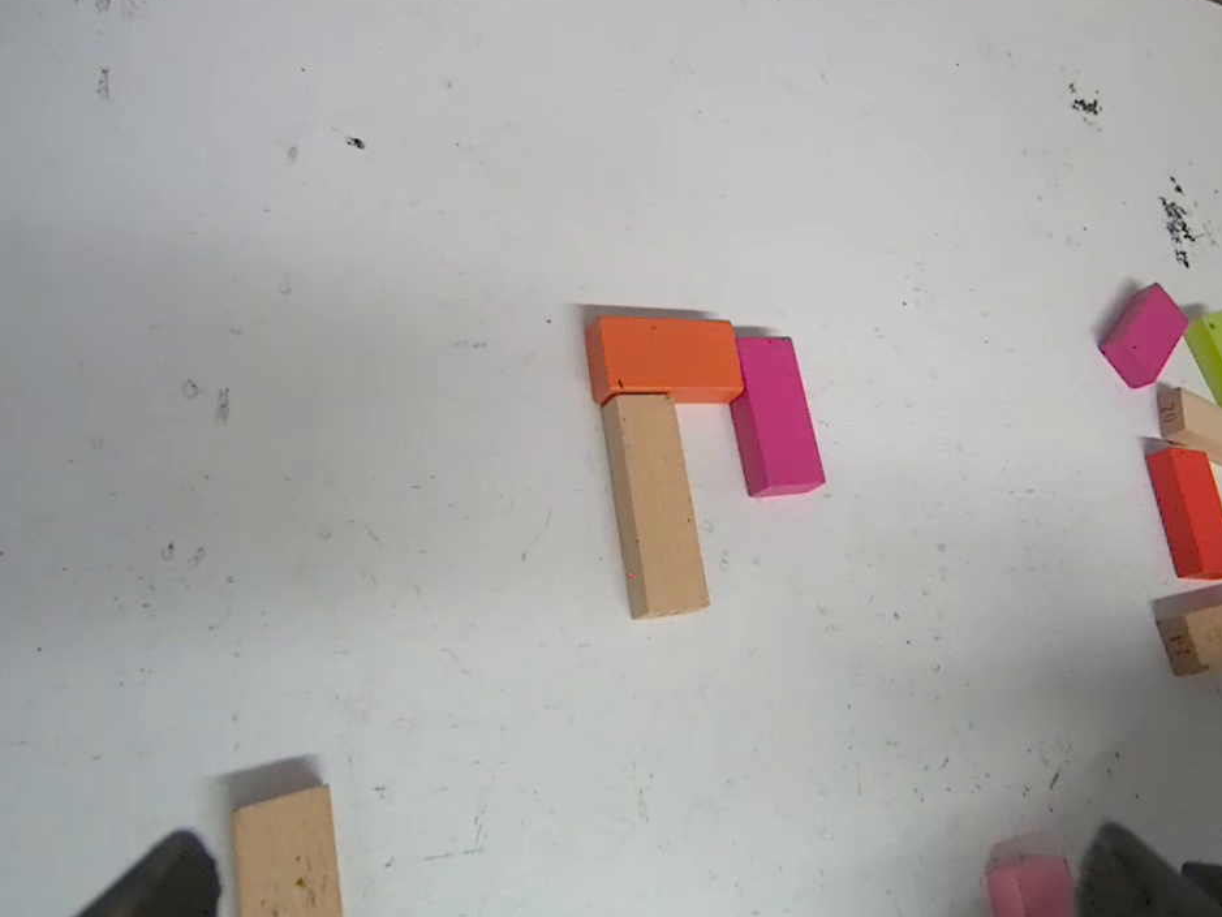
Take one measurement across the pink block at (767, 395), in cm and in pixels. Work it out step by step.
Physical size ≈ 6.0 cm
Edge pixels: (755, 338), (788, 492)
Size in the image = sqrt((788 - 755)^2 + (492 - 338)^2) = 157 px
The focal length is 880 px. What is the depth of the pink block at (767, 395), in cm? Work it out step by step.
Distance from the camera = focal length * physical size / size in the image = 880 * 6.0 / 157 = 33.6 cm
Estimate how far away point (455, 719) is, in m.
0.275
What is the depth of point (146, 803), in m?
0.235
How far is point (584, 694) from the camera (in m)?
0.294
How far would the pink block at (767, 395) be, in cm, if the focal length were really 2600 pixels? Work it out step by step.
Distance from the camera = focal length * physical size / size in the image = 2600 * 6.0 / 157 = 99.4 cm
